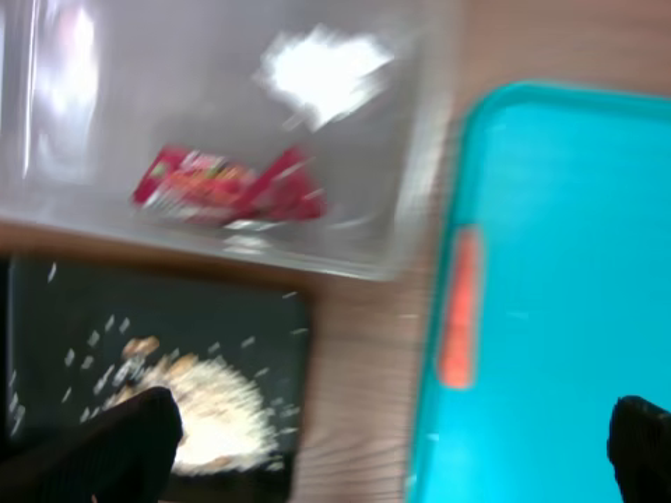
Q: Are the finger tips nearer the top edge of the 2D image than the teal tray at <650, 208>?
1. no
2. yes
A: 1
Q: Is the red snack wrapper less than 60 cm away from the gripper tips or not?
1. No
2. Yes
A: 2
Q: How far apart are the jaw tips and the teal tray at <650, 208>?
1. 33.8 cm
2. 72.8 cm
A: 1
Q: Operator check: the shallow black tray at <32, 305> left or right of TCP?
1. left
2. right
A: 1
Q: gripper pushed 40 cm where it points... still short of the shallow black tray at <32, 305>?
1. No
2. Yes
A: 1
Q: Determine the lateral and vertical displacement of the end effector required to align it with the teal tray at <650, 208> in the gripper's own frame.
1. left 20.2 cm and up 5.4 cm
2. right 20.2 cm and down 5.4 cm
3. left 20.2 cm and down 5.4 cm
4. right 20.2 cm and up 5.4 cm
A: 2
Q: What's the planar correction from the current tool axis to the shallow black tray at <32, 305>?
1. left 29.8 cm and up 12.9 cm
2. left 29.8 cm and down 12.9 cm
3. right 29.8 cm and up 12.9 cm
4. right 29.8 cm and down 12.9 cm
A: 2
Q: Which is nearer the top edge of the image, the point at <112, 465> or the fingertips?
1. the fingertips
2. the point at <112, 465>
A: 1
